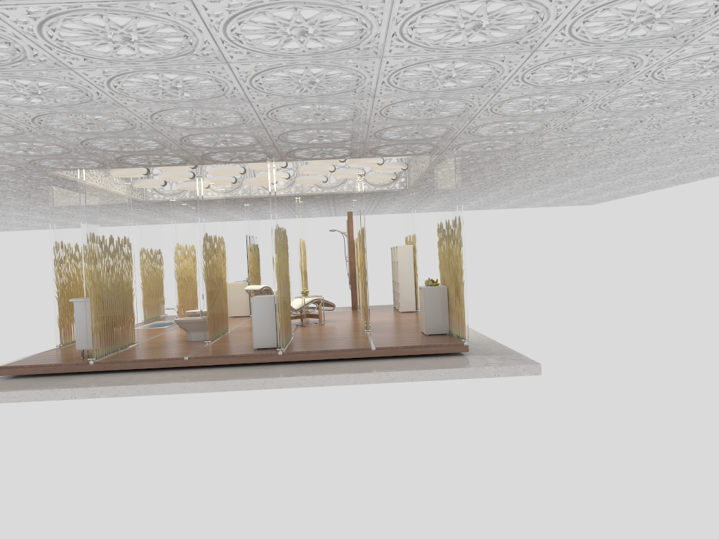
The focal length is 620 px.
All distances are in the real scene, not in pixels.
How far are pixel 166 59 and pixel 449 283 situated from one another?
552 centimetres

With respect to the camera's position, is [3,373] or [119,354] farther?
[119,354]

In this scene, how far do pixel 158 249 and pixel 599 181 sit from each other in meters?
10.9

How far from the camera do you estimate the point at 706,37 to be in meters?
4.89

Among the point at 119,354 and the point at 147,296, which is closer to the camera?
the point at 119,354

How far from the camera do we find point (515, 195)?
1724 centimetres

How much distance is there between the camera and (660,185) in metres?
16.5

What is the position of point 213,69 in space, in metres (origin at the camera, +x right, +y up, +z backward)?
(-1.20, 1.64, -5.12)

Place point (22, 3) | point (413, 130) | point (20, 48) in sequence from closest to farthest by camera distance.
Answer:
point (22, 3), point (20, 48), point (413, 130)

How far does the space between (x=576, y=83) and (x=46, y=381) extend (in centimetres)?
710

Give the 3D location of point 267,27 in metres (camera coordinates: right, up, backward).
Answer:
(-0.63, 1.66, -4.27)

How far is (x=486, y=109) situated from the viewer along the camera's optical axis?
698cm

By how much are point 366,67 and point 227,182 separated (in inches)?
352

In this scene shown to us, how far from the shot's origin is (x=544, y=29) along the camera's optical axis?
457cm

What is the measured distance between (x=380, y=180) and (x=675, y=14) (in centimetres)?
1019

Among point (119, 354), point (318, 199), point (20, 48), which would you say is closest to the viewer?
point (20, 48)

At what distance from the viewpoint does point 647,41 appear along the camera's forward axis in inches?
193

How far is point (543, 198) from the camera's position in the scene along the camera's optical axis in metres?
18.5

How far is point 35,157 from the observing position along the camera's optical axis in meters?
8.52

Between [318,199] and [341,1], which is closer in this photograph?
[341,1]

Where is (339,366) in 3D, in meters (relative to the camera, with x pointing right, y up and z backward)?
(-0.26, -1.24, -7.99)

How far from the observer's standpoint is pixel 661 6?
4.28 meters

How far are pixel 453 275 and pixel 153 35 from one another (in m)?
5.55
